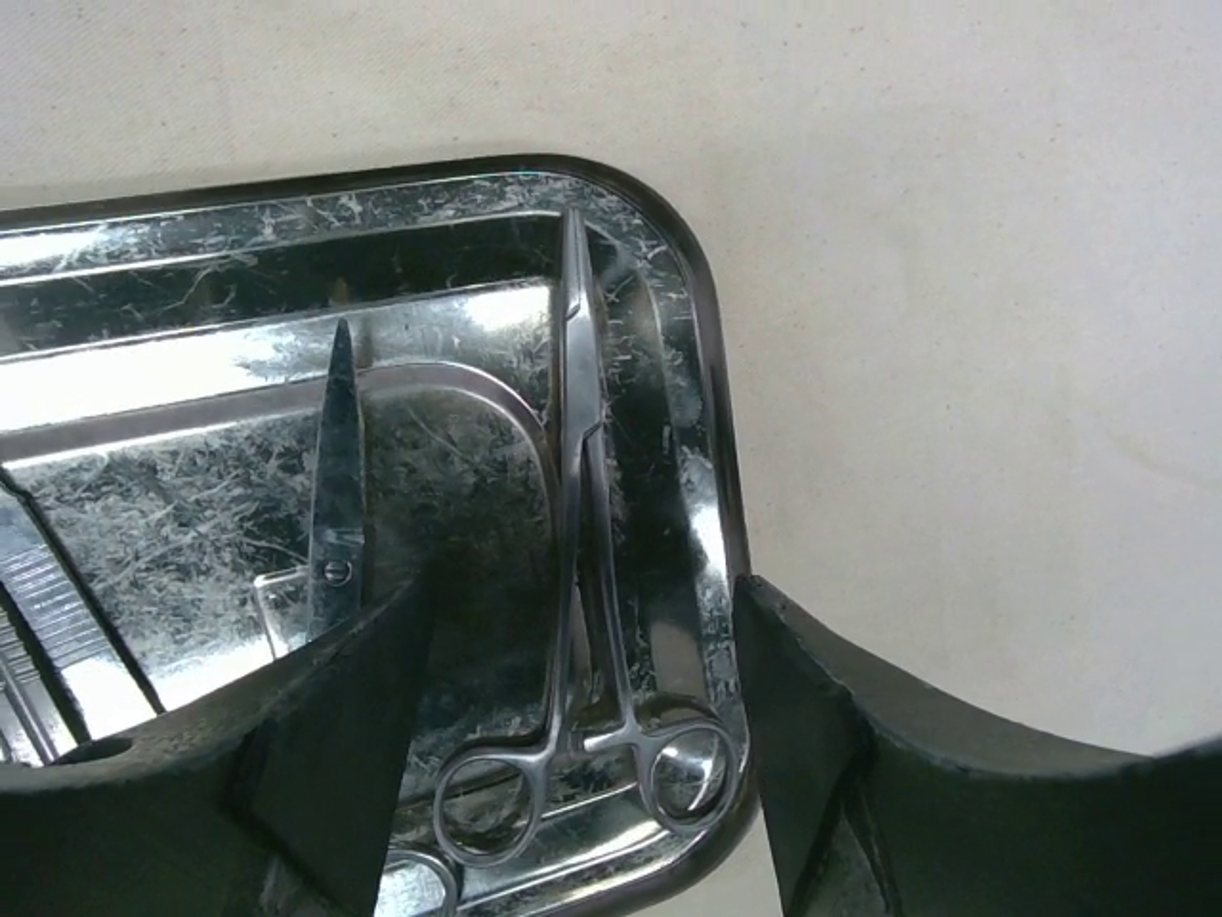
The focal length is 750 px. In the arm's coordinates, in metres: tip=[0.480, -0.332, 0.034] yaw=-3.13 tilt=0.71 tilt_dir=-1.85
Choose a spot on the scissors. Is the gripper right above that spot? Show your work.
Scissors: pixel (337, 505)
Where the gripper would land: (572, 572)
Error right in the image ≈ -0.046 m
Error up in the image ≈ 0.017 m
Image right, in the arm's axes = (cos(yaw), sin(yaw)) = (cos(-3.13), sin(-3.13)) = (-1.000, -0.012)
Image up, in the arm's axes = (-sin(yaw), cos(yaw)) = (0.012, -1.000)
Move = error right × image right + error up × image up = -0.046 × (-1.000, -0.012) + 0.017 × (0.012, -1.000) = (0.046, -0.016) m
Goal = tip + move = (0.480, -0.332) + (0.046, -0.016) = (0.526, -0.348) m
Length of the move = √(0.046² + (-0.016)²) = 0.049 m
Lined up (within 0.02 m)? 0.049 ≥ 0.02, so no
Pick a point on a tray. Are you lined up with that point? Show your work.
Tray: pixel (167, 323)
Where the gripper would land: (572, 572)
Error right in the image ≈ -0.073 m
Error up in the image ≈ 0.051 m
Image right, in the arm's axes = (cos(yaw), sin(yaw)) = (cos(-3.13), sin(-3.13)) = (-1.000, -0.012)
Image up, in the arm's axes = (-sin(yaw), cos(yaw)) = (0.012, -1.000)
Move = error right × image right + error up × image up = -0.073 × (-1.000, -0.012) + 0.051 × (0.012, -1.000) = (0.074, -0.050) m
Goal = tip + move = (0.480, -0.332) + (0.074, -0.050) = (0.554, -0.382) m
Length of the move = √(0.074² + (-0.050)²) = 0.089 m
Lined up (within 0.02 m)? 0.089 ≥ 0.02, so no
